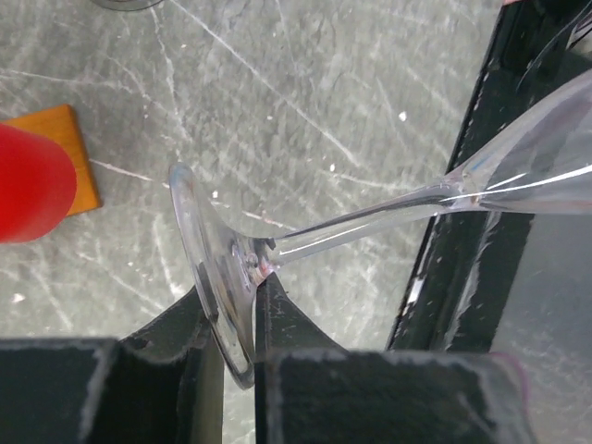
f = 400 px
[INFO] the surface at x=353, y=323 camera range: 49.0 cm
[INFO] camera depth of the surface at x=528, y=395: 51.7 cm
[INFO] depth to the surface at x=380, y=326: 49.4 cm
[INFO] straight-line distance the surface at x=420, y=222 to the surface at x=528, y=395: 25.6 cm
